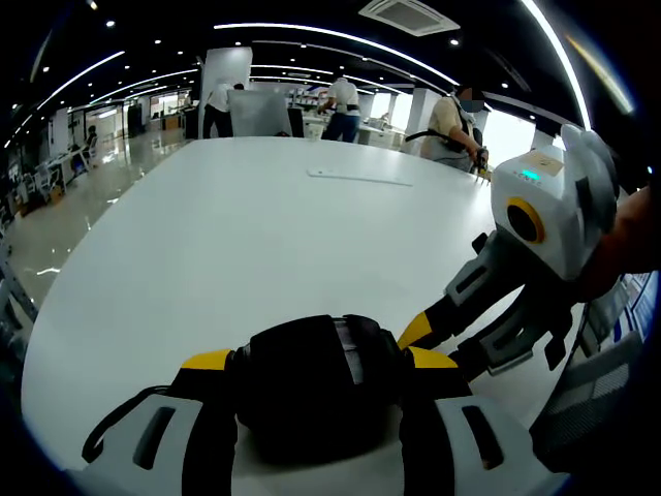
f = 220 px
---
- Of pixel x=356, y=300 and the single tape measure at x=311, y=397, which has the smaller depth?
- the single tape measure at x=311, y=397
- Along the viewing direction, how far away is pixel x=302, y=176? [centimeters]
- 49.8 centimetres
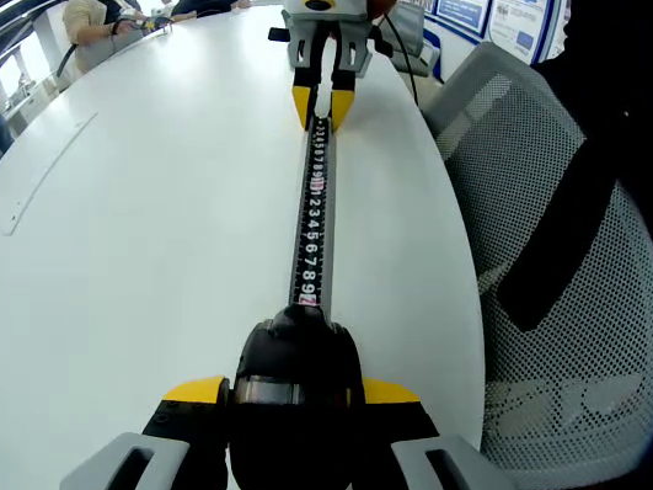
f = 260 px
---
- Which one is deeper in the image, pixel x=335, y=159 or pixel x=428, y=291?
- pixel x=335, y=159
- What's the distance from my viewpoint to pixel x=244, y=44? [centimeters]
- 48.9 centimetres
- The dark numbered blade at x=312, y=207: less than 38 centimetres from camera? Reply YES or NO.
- YES
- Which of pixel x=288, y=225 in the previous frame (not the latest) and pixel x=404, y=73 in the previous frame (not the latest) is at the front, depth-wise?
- pixel x=288, y=225 in the previous frame (not the latest)
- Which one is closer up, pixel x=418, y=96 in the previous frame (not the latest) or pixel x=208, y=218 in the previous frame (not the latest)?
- pixel x=208, y=218 in the previous frame (not the latest)
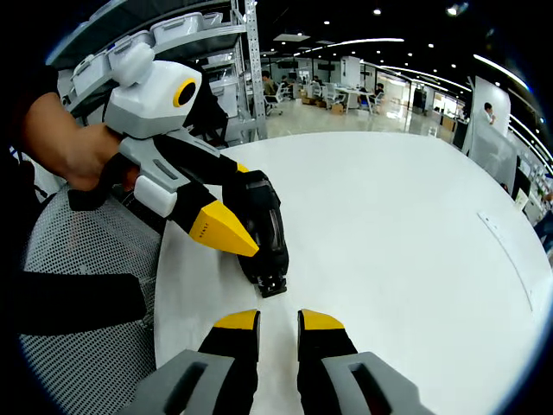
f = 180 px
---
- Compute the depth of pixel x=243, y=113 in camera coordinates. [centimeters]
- 105.2 centimetres
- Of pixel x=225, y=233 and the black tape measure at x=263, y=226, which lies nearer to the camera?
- pixel x=225, y=233
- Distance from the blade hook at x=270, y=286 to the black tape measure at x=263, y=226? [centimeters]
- 5.7 centimetres
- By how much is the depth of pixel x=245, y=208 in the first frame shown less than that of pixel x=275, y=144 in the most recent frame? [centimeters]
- 11.4 centimetres
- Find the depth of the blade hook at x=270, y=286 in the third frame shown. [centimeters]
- 16.1 centimetres
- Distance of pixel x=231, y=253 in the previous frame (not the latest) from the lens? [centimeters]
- 18.8 centimetres
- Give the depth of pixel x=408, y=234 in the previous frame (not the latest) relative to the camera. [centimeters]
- 21.3 centimetres
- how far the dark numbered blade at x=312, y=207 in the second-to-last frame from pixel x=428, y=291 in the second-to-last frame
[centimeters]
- 11.3 centimetres
